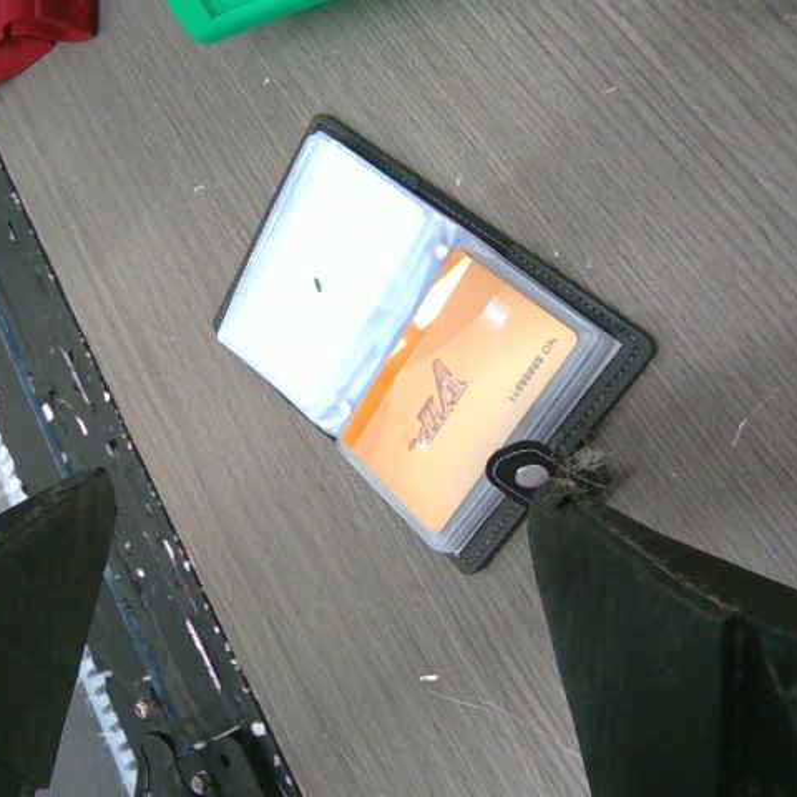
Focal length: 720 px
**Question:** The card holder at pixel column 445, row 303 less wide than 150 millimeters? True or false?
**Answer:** True.

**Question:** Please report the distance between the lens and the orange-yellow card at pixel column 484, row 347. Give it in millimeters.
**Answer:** 237 millimeters.

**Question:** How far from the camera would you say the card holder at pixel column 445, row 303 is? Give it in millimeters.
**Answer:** 246 millimeters.

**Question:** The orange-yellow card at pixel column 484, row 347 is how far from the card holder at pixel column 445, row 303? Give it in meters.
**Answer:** 0.021 meters.

